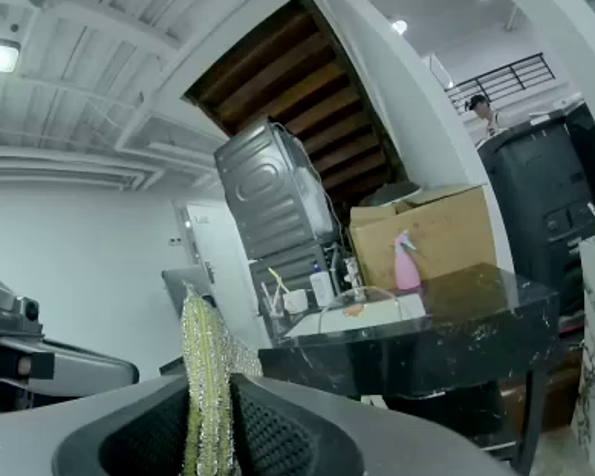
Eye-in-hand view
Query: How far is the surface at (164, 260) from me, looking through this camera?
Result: 240.7 centimetres
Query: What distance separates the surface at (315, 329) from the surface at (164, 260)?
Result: 223.2 centimetres
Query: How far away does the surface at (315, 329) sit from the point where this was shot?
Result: 89.1 centimetres
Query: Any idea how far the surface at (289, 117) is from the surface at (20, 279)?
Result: 294.5 centimetres
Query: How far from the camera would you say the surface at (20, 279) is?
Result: 98.0 centimetres
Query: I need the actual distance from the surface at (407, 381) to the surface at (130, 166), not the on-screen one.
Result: 271.9 centimetres
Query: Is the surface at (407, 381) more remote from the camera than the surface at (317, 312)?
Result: no
